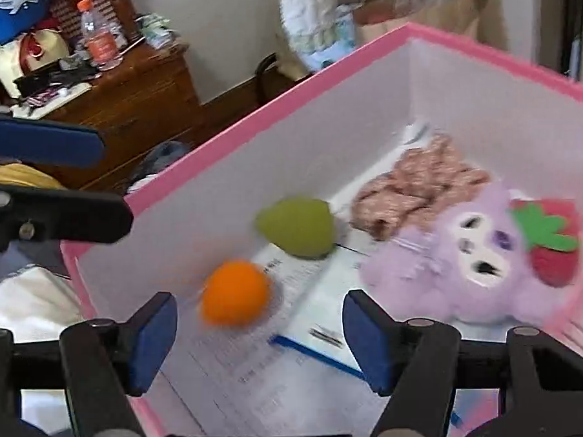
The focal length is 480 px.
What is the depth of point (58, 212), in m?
0.153
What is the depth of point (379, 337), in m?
0.101
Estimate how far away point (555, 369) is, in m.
0.073
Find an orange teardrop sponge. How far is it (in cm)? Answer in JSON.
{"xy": [237, 290], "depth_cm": 29.3}
